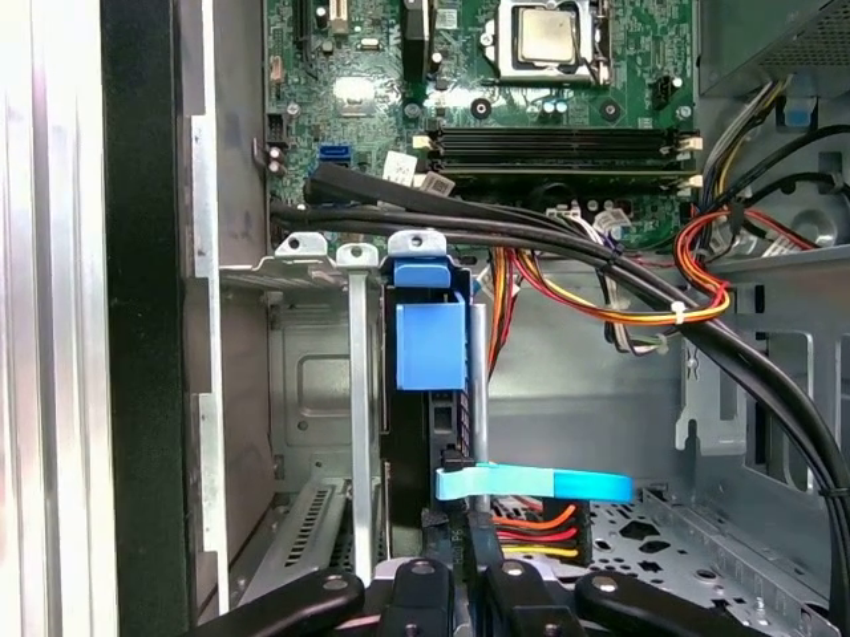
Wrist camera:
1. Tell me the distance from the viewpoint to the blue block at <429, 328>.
157 millimetres
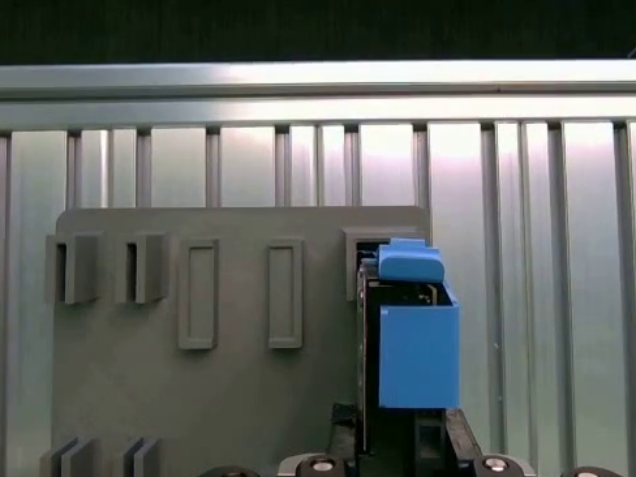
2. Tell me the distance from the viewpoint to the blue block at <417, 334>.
122 millimetres
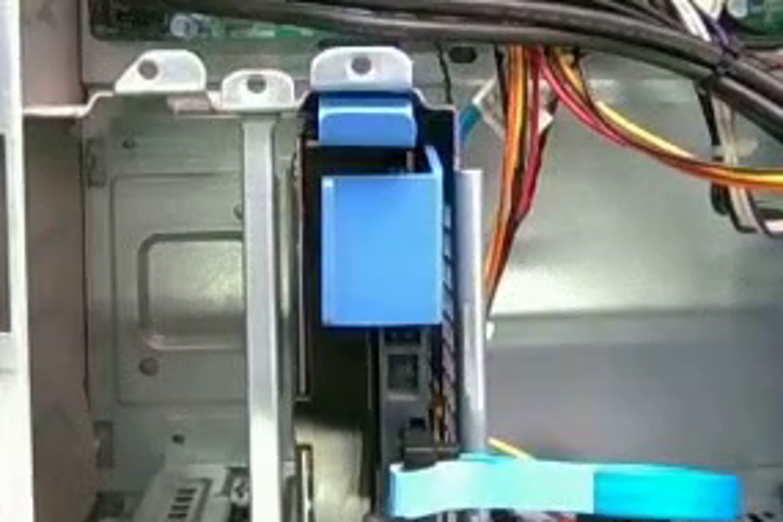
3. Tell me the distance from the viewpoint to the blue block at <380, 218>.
186 millimetres
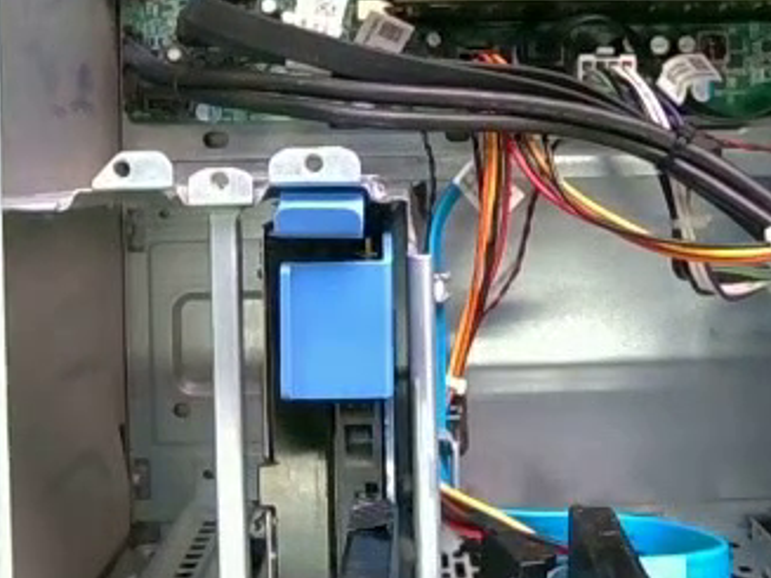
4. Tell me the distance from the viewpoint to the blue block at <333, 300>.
176 millimetres
